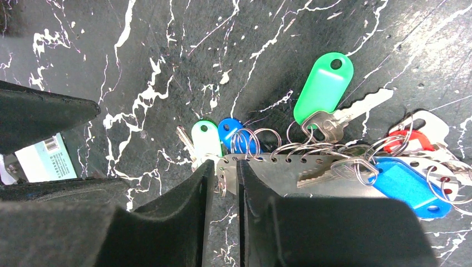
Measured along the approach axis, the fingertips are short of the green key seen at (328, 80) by 1 inch.
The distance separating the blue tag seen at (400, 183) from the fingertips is 4 inches.
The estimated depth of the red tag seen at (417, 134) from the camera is 5 inches.
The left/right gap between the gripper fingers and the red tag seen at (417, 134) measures 4 inches to the right.
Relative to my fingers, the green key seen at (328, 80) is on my right.
